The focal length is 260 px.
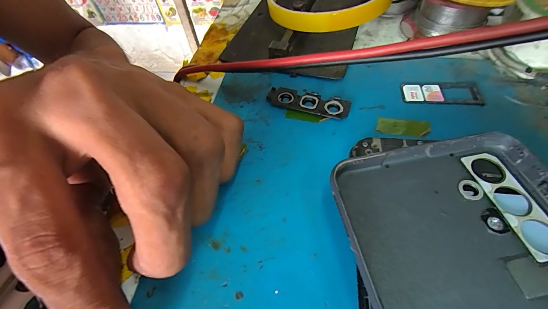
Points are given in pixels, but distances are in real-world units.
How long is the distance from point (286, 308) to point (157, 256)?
45mm

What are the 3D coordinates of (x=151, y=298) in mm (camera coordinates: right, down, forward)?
(-42, 49, 89)

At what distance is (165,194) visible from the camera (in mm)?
63

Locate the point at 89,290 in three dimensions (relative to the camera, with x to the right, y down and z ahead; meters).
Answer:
(-0.050, 0.037, 0.070)

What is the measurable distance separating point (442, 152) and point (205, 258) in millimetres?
100

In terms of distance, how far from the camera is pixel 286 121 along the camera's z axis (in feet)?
0.43

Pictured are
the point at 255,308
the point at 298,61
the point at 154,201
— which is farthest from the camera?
the point at 298,61

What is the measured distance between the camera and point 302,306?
0.279ft

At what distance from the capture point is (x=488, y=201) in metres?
0.09

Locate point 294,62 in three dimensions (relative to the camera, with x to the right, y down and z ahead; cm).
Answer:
(0.9, -4.0, 11.2)

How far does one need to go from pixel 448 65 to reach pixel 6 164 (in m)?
0.19

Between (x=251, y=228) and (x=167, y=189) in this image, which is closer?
(x=167, y=189)

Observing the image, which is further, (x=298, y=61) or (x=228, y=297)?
(x=298, y=61)

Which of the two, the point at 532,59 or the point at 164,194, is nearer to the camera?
the point at 164,194

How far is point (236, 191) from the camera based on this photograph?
0.11 meters

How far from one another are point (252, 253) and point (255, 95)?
0.271 feet

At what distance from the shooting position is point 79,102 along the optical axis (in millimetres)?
73

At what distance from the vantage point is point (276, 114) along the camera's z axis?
0.13 metres

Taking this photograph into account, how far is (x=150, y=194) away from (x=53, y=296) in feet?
0.13

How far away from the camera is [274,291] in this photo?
3.48 inches

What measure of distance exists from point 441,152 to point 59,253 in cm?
12.8

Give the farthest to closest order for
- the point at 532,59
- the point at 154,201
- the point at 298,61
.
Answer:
the point at 532,59, the point at 298,61, the point at 154,201

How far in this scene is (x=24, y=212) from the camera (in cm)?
6.5
